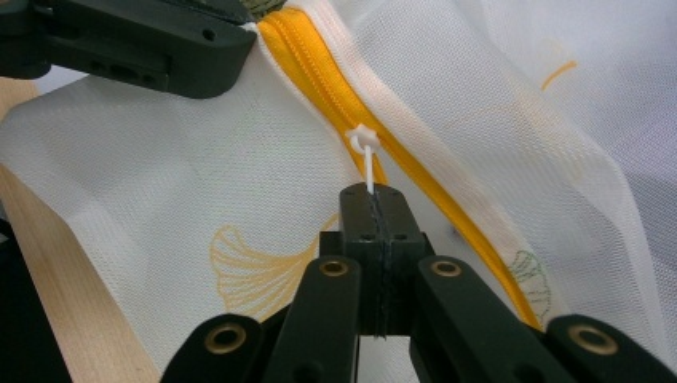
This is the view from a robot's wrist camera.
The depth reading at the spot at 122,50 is 4 inches.
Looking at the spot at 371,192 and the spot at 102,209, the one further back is the spot at 102,209.
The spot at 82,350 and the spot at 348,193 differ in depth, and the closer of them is the spot at 348,193.
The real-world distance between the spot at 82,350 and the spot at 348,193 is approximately 6 inches.
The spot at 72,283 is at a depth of 7 inches.
